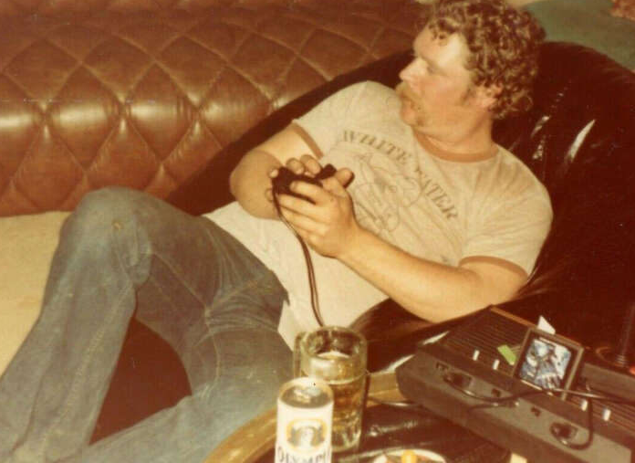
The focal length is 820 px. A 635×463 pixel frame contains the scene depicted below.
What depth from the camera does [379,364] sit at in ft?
4.56

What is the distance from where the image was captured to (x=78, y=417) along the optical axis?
1482 millimetres

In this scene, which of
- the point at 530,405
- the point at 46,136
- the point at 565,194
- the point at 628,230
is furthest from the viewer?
the point at 46,136

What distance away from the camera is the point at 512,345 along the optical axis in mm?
1184

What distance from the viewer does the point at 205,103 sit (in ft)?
8.90

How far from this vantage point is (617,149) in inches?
65.1

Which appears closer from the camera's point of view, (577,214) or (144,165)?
(577,214)

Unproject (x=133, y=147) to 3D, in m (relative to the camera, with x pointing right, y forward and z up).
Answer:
(-0.60, 2.73, 0.28)

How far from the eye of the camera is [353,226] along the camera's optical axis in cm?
154

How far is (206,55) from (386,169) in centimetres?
122

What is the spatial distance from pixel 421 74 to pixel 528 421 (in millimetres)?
917

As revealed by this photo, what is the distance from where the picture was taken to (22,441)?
1.49 metres

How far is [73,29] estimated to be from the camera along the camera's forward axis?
2.83 meters

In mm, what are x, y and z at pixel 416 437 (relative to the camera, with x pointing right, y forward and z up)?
(150, 1248, -311)

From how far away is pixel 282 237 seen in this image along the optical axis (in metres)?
1.76

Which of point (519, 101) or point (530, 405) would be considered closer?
point (530, 405)

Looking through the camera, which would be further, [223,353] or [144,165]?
[144,165]

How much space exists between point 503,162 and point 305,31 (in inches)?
52.8

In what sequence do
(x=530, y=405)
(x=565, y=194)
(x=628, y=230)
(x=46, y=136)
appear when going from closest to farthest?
(x=530, y=405)
(x=628, y=230)
(x=565, y=194)
(x=46, y=136)

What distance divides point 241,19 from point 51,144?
805mm

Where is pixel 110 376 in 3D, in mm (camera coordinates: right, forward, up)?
(-372, 1520, -262)

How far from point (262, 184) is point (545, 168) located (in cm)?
63

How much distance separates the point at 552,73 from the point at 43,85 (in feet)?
5.27
